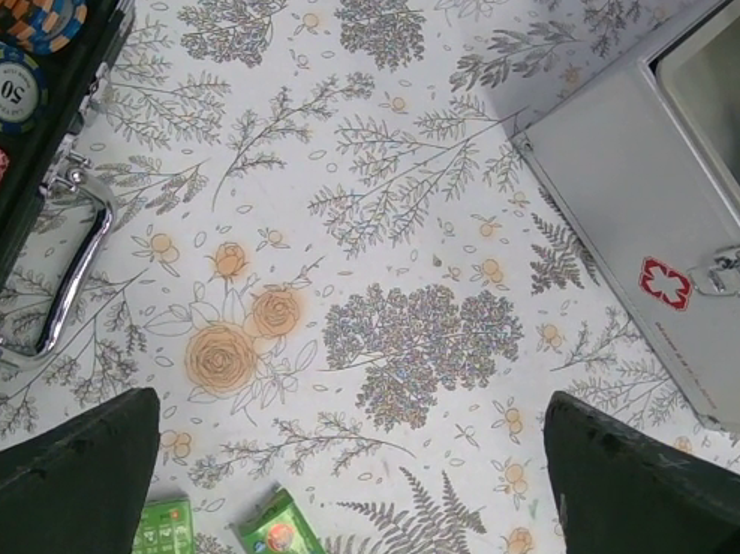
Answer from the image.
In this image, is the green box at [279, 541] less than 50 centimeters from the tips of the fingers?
yes
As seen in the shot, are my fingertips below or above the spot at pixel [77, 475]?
above
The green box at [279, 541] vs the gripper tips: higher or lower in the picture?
lower
